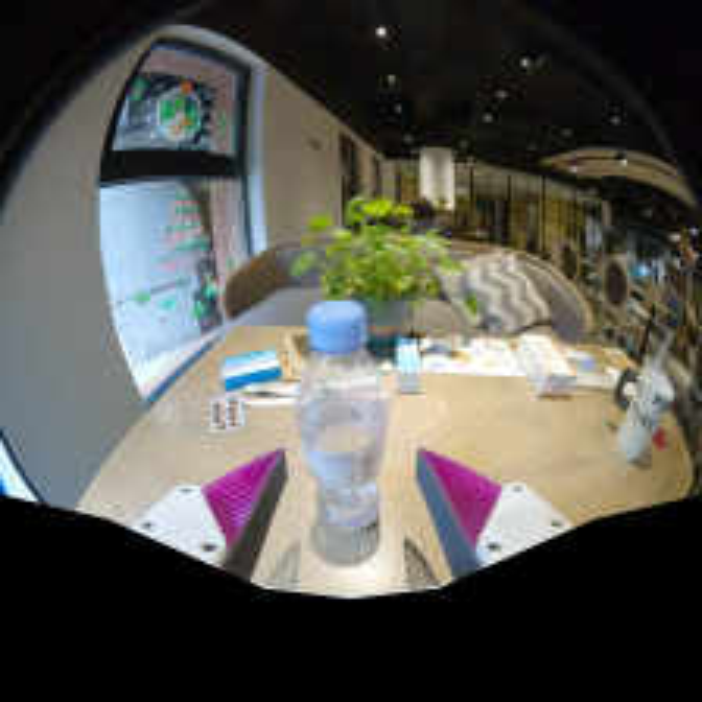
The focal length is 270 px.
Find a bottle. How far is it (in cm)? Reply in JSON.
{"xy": [343, 399], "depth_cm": 14.2}
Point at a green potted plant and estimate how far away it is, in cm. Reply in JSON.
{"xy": [374, 258], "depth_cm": 45.8}
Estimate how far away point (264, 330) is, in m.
0.655
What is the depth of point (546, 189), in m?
4.171
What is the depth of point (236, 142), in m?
1.226
